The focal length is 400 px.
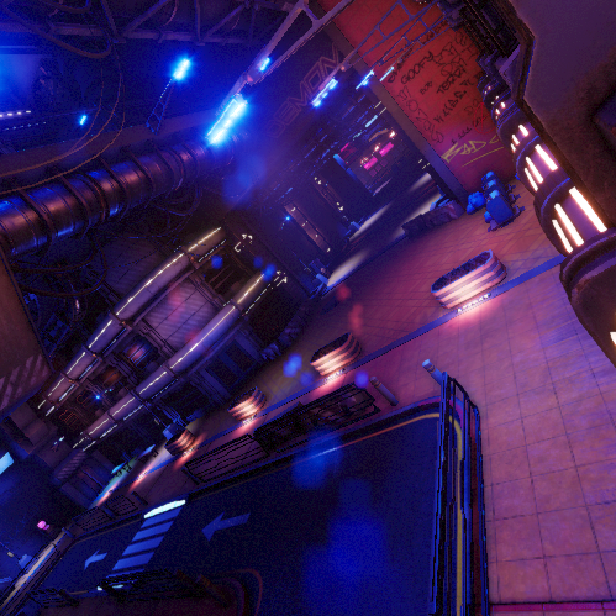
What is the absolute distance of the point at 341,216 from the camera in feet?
145

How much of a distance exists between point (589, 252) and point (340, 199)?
4572 centimetres

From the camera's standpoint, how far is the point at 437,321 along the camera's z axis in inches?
548

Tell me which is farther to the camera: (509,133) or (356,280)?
(356,280)

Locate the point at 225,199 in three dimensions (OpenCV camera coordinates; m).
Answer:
(-5.88, -7.56, 27.30)

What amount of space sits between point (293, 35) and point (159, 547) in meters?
25.8

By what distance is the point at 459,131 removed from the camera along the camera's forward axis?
19.7 m

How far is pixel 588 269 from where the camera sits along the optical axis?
1.98 m

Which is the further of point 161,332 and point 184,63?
point 161,332

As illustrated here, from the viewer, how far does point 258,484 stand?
14185mm

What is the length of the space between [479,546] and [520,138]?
249 inches

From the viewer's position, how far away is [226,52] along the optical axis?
75.3ft

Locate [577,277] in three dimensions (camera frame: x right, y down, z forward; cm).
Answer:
(129, -15, 202)

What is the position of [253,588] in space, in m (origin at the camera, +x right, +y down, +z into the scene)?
(-1.43, 7.21, 9.98)

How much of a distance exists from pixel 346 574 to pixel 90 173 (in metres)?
14.3

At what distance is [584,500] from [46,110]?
40.3 m

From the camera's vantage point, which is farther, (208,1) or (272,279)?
(272,279)

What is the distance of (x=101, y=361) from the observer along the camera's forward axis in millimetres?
26721

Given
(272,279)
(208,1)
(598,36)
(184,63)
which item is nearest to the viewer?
(598,36)

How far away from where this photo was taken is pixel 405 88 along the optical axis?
1939 centimetres

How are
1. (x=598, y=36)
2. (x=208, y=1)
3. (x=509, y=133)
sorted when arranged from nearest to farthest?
(x=598, y=36) → (x=509, y=133) → (x=208, y=1)

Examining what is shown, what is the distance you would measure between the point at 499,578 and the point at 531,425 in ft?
9.58

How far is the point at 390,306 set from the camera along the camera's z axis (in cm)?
1825
